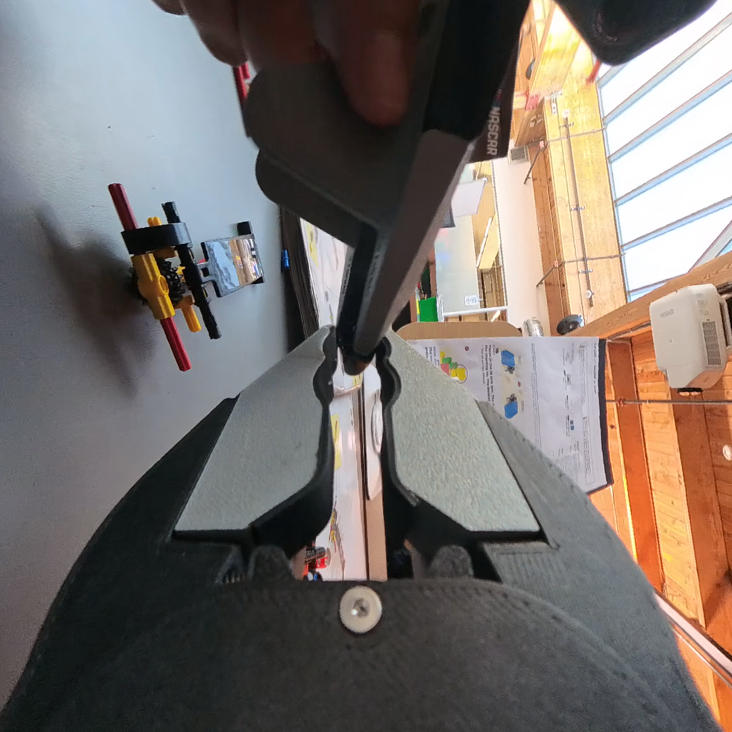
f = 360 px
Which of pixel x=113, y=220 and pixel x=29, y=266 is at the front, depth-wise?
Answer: pixel x=29, y=266
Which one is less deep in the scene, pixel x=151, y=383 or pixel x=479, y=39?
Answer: pixel x=479, y=39
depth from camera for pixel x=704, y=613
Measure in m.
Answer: about 3.665 m
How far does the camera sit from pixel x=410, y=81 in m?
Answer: about 0.091 m
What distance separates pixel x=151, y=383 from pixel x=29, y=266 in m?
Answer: about 0.059 m
